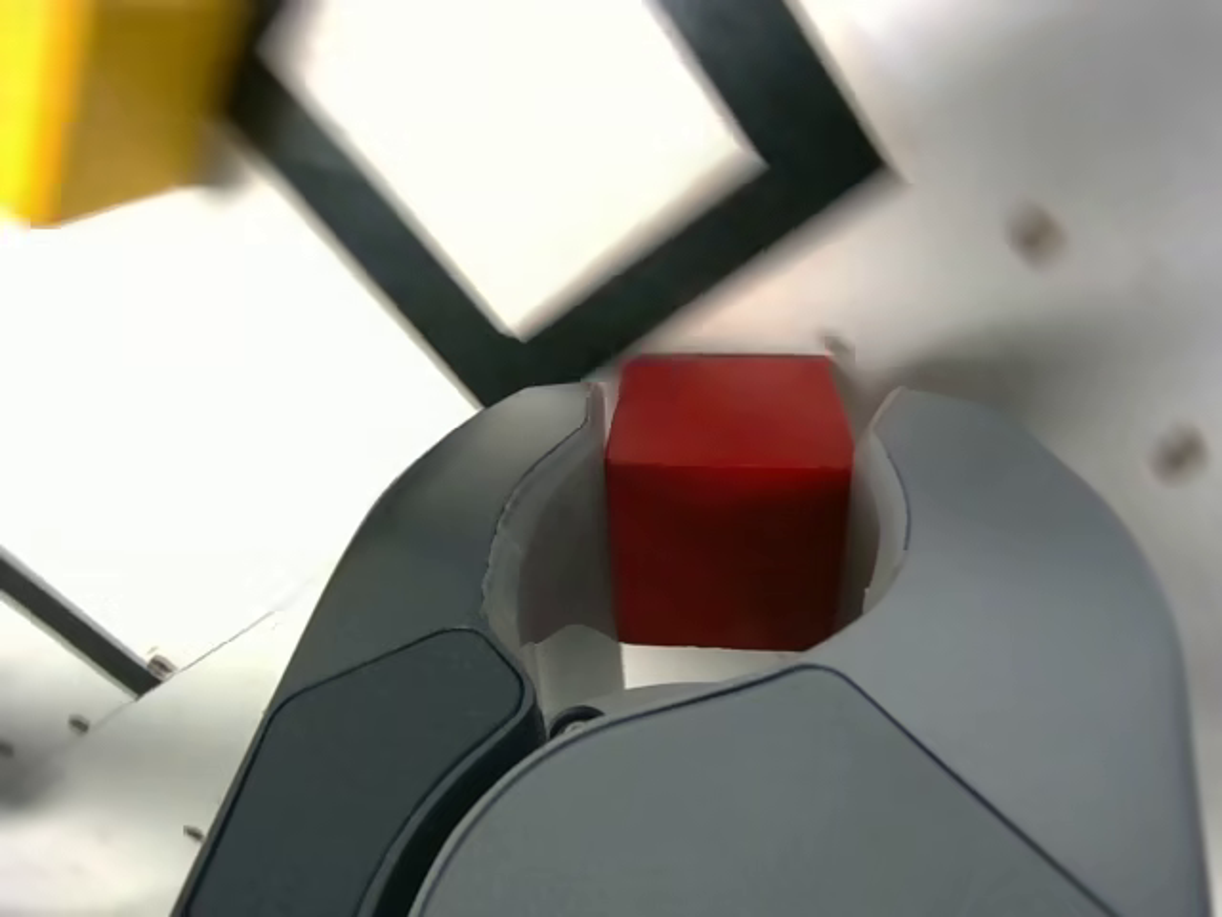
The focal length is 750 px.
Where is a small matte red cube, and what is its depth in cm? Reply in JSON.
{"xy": [728, 447], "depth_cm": 11.7}
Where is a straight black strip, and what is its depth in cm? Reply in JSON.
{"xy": [134, 673], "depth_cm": 25.4}
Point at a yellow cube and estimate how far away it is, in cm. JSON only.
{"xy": [111, 85], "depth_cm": 11.9}
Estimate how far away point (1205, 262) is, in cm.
12.8
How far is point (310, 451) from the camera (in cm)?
18.8
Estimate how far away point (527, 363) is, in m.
0.163
